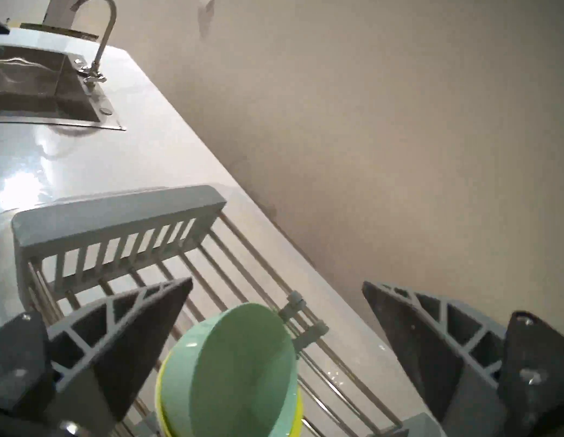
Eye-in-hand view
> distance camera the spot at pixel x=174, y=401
I'd say 14.2cm.
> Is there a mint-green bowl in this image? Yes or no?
Yes
